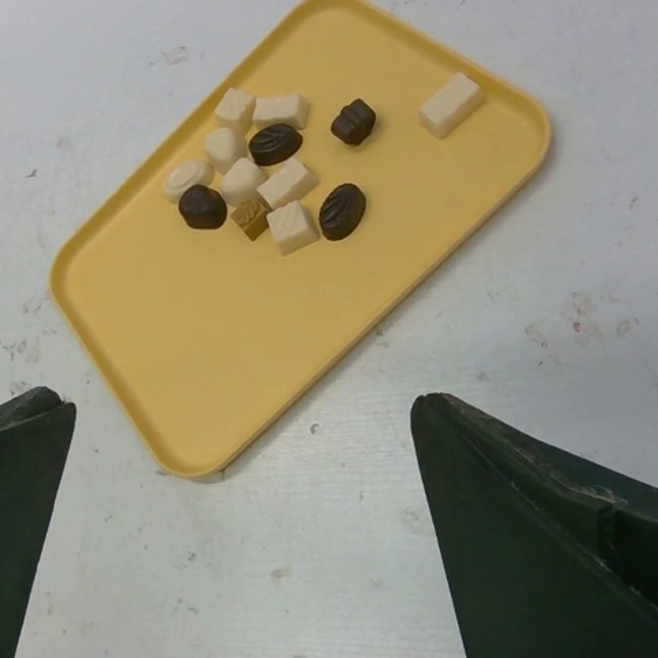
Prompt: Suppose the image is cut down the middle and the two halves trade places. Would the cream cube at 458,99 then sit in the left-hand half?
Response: Yes.

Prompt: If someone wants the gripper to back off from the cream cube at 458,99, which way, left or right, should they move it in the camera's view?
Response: Left.

